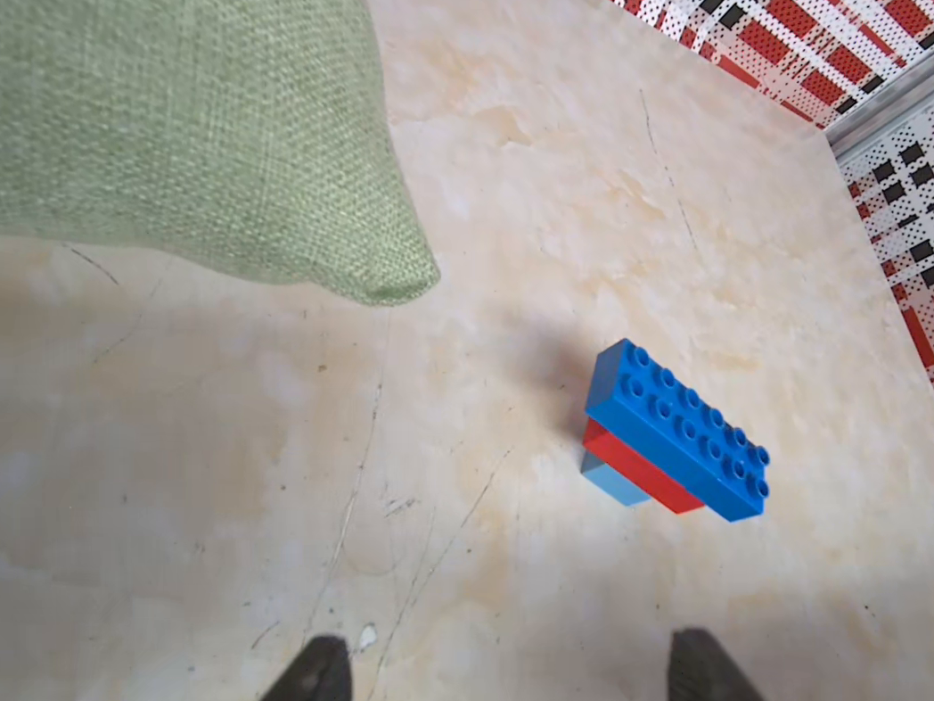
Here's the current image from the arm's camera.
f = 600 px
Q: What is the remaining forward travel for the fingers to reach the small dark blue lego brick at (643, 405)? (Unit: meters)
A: 0.15
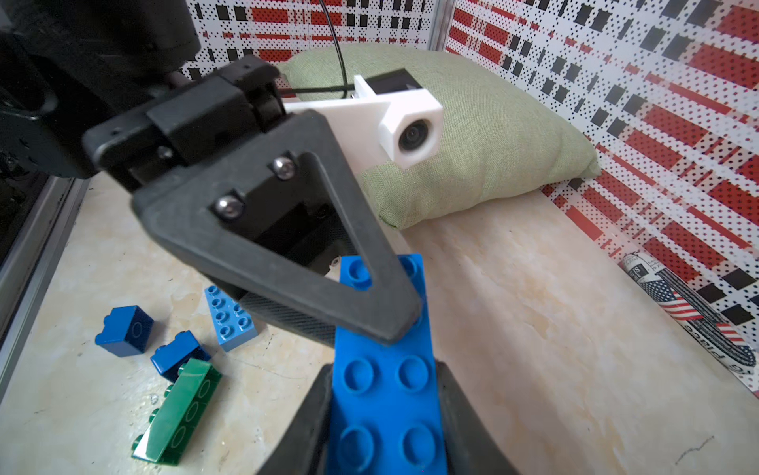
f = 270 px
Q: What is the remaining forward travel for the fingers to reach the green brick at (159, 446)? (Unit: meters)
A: 0.04
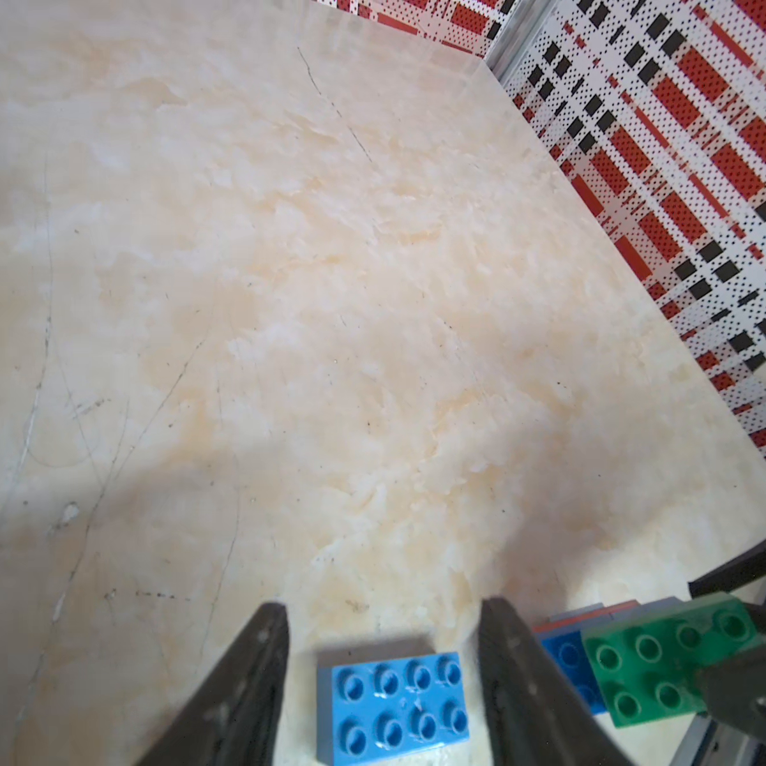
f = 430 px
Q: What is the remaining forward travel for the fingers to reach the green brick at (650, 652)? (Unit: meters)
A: 0.04
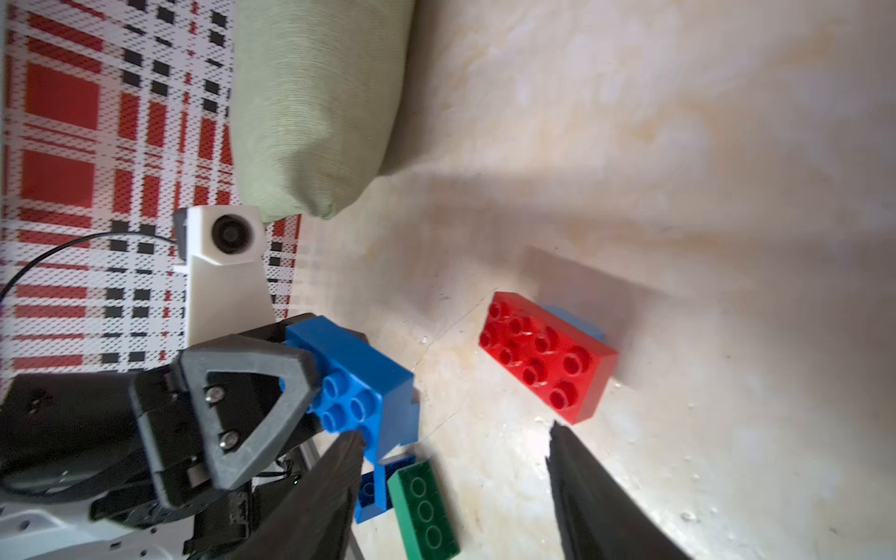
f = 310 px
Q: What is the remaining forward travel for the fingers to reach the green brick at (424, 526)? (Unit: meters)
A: 0.07
